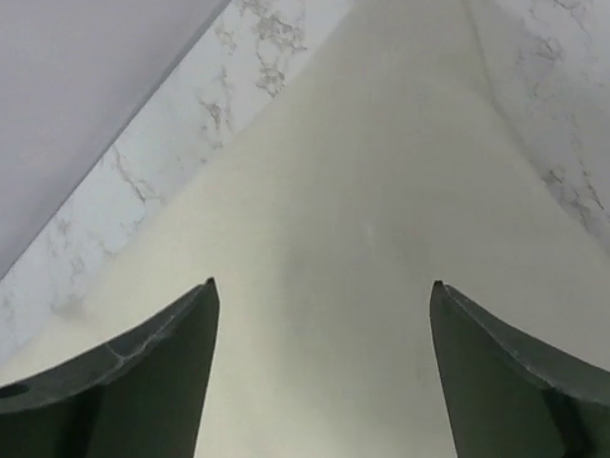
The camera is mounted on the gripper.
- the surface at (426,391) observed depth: 0.305 m
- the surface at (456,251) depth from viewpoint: 0.306 m
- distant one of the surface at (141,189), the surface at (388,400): the surface at (141,189)
